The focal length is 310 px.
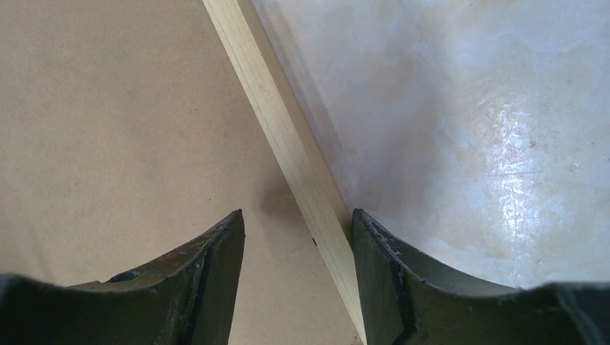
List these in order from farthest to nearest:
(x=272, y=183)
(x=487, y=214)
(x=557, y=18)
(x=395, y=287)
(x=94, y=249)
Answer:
(x=94, y=249) > (x=272, y=183) > (x=487, y=214) > (x=557, y=18) > (x=395, y=287)

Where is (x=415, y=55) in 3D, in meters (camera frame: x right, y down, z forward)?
(0.045, -0.049, 0.126)

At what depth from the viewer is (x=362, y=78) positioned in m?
0.14

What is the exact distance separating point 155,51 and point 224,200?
0.09 metres

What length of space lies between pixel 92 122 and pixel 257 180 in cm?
12.8

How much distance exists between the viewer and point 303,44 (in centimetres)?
14.2

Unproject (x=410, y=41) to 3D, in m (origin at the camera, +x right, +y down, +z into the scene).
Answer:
(0.043, -0.054, 0.126)

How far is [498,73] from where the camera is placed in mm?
118

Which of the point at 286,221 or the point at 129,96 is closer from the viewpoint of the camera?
the point at 286,221

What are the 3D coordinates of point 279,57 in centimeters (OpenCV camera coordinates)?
(-1.2, -5.6, 14.7)

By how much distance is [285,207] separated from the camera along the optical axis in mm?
162

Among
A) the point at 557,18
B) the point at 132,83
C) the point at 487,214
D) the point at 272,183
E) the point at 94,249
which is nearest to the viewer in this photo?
the point at 557,18

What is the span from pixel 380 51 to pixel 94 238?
244 millimetres

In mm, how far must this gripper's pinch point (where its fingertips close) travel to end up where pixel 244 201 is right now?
38

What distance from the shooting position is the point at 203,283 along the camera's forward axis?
8.6 cm

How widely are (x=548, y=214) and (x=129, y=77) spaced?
8.77 inches

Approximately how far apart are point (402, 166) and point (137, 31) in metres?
0.16

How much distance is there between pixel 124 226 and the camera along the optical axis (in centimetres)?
22.1

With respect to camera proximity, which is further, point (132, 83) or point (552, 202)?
point (132, 83)

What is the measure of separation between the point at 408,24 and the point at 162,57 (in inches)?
5.08

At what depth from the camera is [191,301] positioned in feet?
0.26

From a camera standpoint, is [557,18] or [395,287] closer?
[395,287]

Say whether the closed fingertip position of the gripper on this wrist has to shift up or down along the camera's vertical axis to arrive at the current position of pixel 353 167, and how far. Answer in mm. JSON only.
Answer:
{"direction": "up", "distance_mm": 24}

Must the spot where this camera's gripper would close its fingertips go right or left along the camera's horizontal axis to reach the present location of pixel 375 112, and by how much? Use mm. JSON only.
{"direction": "right", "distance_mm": 35}

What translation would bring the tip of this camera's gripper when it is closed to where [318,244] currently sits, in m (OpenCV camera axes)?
(0.010, 0.013, 0.001)

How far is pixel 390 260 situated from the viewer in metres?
0.09

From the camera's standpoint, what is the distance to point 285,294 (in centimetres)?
17.6
